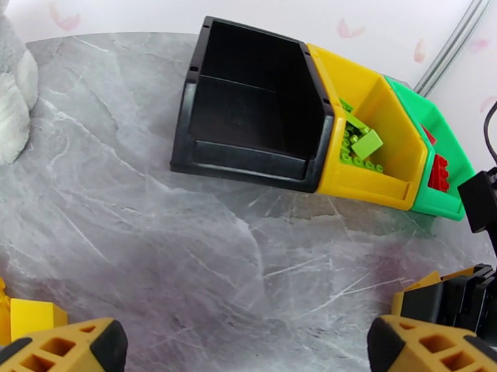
Operator: Up or down in my own frame, to aim at the black container at (255, 121)?
Robot: up
Operator: Teleop check — nudging the hand 0.1 meters forward, would it still be short of the yellow container at (346, 79)? Write 1 for yes and 0 for no.
Robot: 1
Operator: to get to the yellow lego at (30, 315), which way does the gripper go and how far on each axis
A rough figure will do.
Robot: left by 0.13 meters, down by 0.03 meters, forward by 0.01 meters
Operator: Shift the hand to face the yellow container at (346, 79): how much over and up or down? A rough figure will do.
Robot: right by 0.12 meters, up by 0.07 meters
Operator: The distance from the gripper fingertips to the red lego at (439, 173) is what? A rough figure will do.
Robot: 0.34 meters
Operator: Along the approach vector, what's the offset from the TCP to the black container at (255, 121)? A rough figure will do.
Robot: 0.24 meters
